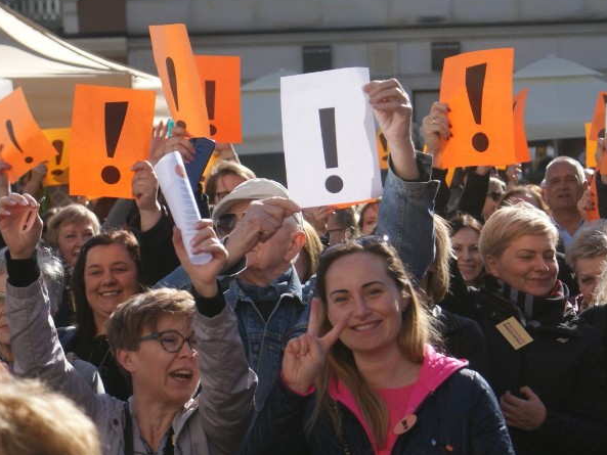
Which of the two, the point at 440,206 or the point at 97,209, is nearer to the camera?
the point at 440,206

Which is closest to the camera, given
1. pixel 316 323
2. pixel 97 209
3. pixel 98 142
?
pixel 316 323

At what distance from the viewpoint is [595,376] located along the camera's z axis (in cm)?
459

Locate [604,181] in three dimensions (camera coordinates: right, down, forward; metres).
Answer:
(1.65, -0.25, 7.41)

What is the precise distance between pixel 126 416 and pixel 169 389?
0.49 ft

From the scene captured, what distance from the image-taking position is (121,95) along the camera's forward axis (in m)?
6.17

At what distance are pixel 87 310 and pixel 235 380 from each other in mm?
1521

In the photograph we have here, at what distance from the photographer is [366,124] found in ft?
16.0

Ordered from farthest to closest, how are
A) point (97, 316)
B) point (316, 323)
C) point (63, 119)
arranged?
point (63, 119) → point (97, 316) → point (316, 323)

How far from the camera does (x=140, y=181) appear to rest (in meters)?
5.05

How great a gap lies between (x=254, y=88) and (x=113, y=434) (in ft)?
44.1

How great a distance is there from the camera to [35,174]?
27.2 feet

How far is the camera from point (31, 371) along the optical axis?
12.3ft

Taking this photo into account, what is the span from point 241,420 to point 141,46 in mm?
22590

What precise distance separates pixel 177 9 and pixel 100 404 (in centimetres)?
2227

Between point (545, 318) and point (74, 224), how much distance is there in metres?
2.71

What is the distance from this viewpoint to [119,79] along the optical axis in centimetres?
1013

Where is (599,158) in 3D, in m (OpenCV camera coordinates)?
(1.66, -0.38, 7.57)

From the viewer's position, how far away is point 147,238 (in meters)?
4.95

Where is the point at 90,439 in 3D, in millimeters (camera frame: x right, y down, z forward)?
(-433, 431, 2719)

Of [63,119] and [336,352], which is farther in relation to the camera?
[63,119]

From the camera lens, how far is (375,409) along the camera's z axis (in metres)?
3.57
